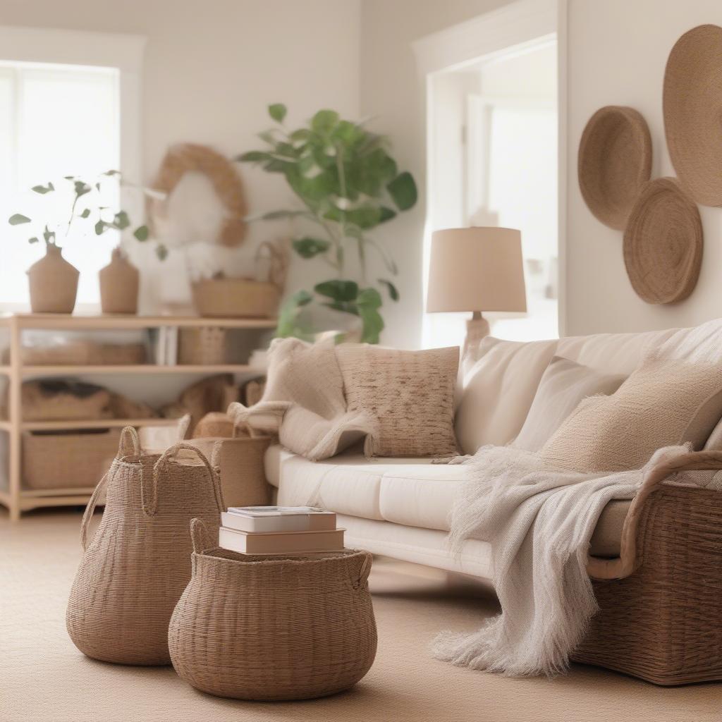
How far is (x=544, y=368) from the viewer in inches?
156

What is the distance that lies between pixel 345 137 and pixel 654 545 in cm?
382

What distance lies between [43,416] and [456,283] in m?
2.27

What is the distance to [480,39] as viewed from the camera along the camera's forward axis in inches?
218

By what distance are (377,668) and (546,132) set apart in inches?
171

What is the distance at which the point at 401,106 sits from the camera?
6.25m

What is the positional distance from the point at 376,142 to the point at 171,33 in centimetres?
125

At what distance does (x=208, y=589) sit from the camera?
254 centimetres

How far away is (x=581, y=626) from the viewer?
8.93 feet

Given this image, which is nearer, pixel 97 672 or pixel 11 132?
pixel 97 672

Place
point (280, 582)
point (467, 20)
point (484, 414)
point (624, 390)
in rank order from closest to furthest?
point (280, 582)
point (624, 390)
point (484, 414)
point (467, 20)

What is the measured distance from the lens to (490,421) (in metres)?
4.05

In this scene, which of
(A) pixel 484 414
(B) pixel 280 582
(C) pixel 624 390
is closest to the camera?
(B) pixel 280 582

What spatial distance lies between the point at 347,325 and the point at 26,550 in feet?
7.73

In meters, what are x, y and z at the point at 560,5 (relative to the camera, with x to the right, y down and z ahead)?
(0.83, -1.48, 4.92)

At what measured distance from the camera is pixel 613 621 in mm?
2785

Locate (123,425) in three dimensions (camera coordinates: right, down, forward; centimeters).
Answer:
(-118, 32, 589)

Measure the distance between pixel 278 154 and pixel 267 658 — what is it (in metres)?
4.13

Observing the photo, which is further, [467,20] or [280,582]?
[467,20]

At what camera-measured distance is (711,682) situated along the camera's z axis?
2.72 m

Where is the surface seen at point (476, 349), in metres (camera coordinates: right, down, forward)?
(0.43, -0.04, 4.41)

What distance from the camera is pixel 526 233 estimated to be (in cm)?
655

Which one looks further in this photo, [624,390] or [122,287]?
[122,287]
